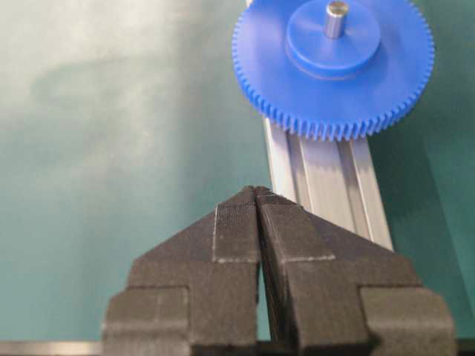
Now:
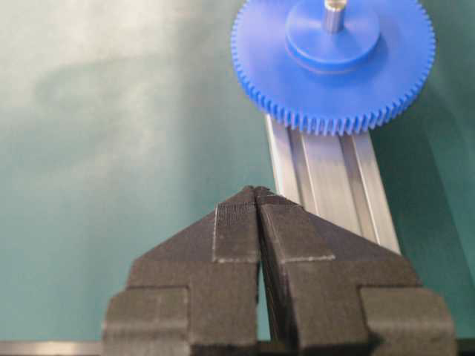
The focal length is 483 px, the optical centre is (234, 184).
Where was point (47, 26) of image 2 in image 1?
[47, 23]
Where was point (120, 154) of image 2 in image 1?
[118, 154]
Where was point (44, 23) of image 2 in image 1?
[44, 20]
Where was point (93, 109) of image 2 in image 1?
[92, 108]
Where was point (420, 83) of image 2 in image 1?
[418, 91]
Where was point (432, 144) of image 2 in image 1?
[429, 151]
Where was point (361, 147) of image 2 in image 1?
[358, 154]
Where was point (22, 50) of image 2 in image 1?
[21, 47]
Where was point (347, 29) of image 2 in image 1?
[348, 35]
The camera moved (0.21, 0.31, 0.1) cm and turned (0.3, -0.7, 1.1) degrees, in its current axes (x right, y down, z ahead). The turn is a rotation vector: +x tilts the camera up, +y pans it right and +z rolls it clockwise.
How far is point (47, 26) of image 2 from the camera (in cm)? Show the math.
Same point in image 1: (47, 23)
Lens distortion: small
Without the rotation = (47, 23) rotated by (-0.3, 0.7, -1.1) degrees = (51, 30)
Parallax in x = 51 − 47 = 4 px, too small to triangulate
Estimated depth ≈ 37.2 cm
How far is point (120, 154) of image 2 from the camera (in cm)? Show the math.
Same point in image 1: (118, 154)
Lens distortion: small
Without the rotation = (118, 154) rotated by (-0.3, 0.7, -1.1) degrees = (124, 159)
Parallax in y = 159 − 154 = 5 px, too small to triangulate
Estimated depth ≈ 32.0 cm
